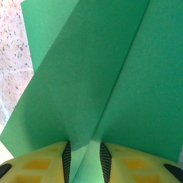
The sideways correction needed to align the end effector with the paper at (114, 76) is 1.3cm to the right.
